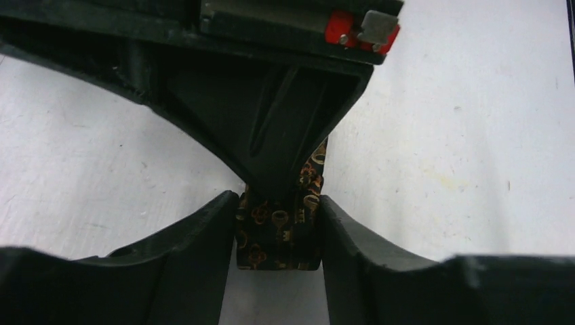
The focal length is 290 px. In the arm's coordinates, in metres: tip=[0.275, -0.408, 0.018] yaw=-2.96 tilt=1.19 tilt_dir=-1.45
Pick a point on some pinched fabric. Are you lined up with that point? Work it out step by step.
Pinched fabric: pixel (276, 230)
Spot straight below the gripper: (275, 199)
Offset right in the picture ≈ 0.000 m
Offset up in the picture ≈ -0.016 m
Picture right, in the arm's axes = (cos(yaw), sin(yaw)) = (cos(-2.96), sin(-2.96)) = (-0.984, -0.181)
Picture up, in the arm's axes = (-sin(yaw), cos(yaw)) = (0.181, -0.984)
Move = offset right × picture right + offset up × picture up = 0.000 × (-0.984, -0.181) + (-0.016) × (0.181, -0.984) = (-0.003, 0.016) m
Target = tip + move = (0.275, -0.408) + (-0.003, 0.016) = (0.272, -0.392) m
Length of the move = √((-0.003)² + 0.016²) = 0.016 m
Lined up (within 0.02 m)? 0.016 < 0.02, so yes
